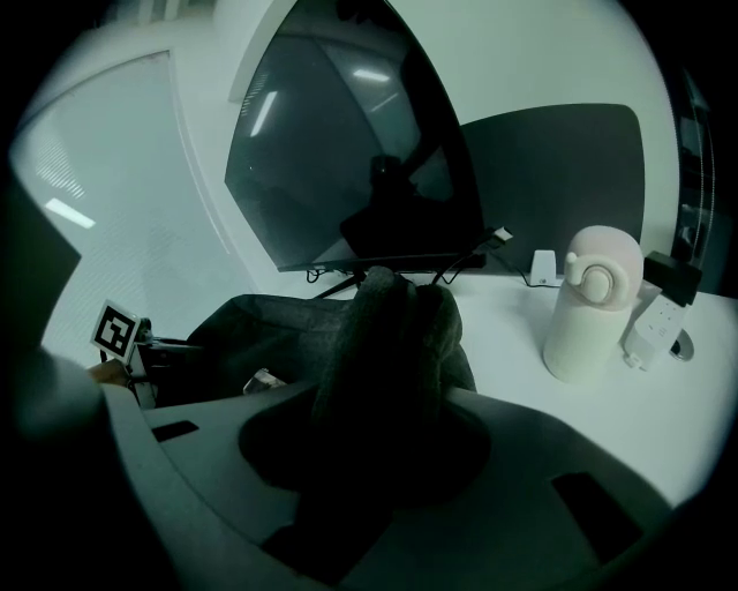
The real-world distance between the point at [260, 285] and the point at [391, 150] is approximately 77.8cm.
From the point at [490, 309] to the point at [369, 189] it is 24.1cm.
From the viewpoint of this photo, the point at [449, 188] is 13.2cm away.
